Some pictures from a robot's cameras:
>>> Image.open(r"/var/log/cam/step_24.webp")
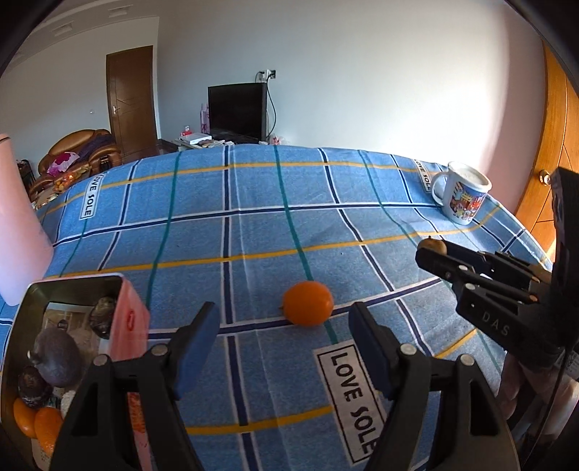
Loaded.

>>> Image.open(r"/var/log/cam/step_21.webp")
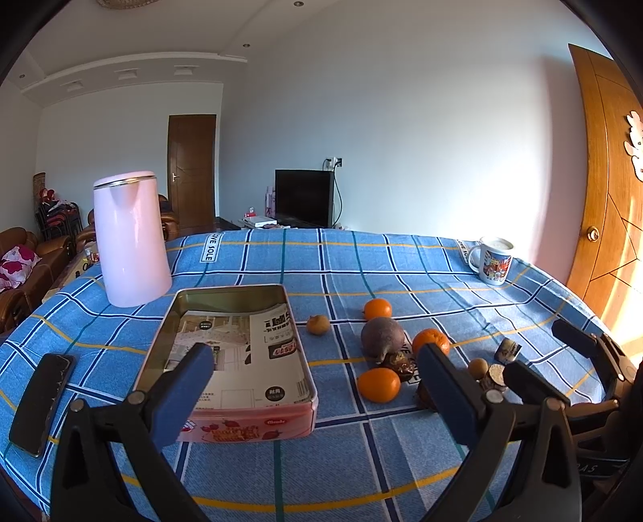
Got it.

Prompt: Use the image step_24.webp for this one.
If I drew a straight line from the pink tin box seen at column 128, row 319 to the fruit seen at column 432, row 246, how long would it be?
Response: The real-world distance between the pink tin box seen at column 128, row 319 and the fruit seen at column 432, row 246 is approximately 24.2 cm.

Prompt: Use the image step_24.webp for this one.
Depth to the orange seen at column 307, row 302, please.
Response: The z-distance from the camera to the orange seen at column 307, row 302 is 15.8 cm.

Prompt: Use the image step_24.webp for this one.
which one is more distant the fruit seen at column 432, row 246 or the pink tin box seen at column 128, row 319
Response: From the camera's viewpoint, the farther of the fruit seen at column 432, row 246 and the pink tin box seen at column 128, row 319 is the fruit.

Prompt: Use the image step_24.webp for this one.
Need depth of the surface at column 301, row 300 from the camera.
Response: The picture puts the surface at column 301, row 300 at a depth of 15.9 cm.

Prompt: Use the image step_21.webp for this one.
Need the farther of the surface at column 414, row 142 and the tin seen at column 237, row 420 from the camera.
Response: Of the two, the surface at column 414, row 142 and the tin seen at column 237, row 420, the farther is the surface at column 414, row 142.

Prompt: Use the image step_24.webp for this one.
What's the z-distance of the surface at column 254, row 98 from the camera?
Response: The distance from the camera to the surface at column 254, row 98 is 126.3 cm.

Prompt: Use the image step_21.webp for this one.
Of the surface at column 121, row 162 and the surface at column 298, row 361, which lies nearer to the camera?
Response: Weighing the surface at column 121, row 162 against the surface at column 298, row 361 for camera distance, the nearer is the surface at column 298, row 361.

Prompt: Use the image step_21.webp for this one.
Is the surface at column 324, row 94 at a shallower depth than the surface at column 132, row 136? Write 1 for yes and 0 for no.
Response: 1

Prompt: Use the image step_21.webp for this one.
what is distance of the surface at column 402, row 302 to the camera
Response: Looking through the camera, the surface at column 402, row 302 is about 39.3 cm away.

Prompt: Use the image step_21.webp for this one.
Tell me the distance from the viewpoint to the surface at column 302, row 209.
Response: The surface at column 302, row 209 is at a depth of 197.0 cm.

